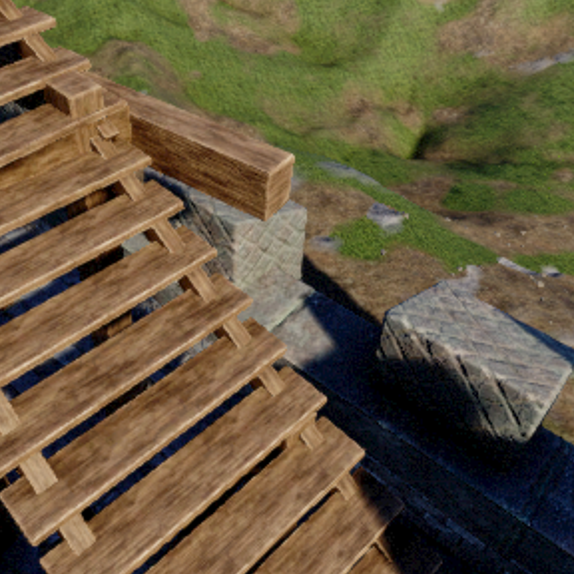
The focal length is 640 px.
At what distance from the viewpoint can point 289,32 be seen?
159ft

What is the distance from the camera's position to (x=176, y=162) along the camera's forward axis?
4284 millimetres

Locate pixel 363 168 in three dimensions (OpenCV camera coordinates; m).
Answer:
(4.49, -7.27, 38.76)

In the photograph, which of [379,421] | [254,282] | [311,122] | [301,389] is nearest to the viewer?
[301,389]

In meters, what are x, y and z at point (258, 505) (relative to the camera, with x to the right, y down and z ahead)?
(-0.18, 1.22, 3.71)

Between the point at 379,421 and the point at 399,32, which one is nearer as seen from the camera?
the point at 379,421

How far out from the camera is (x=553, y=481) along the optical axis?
558 centimetres

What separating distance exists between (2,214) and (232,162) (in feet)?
4.68

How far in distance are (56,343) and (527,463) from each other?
4106 millimetres

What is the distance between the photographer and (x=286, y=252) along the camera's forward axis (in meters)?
7.21

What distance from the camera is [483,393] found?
5211mm

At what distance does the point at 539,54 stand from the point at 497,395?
4717cm

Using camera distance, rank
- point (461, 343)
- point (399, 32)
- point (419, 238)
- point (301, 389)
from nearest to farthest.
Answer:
point (301, 389), point (461, 343), point (419, 238), point (399, 32)

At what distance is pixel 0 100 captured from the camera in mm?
3716

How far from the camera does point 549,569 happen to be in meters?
5.41

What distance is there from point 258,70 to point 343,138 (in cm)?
809

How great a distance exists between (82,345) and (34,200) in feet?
13.2

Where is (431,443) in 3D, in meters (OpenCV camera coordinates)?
(1.21, 1.32, 5.72)

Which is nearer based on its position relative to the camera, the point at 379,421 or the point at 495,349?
the point at 495,349

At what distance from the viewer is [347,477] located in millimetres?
4025

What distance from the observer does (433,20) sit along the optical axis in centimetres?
4827

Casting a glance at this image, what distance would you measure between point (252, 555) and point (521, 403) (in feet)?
8.22

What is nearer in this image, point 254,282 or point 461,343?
point 461,343
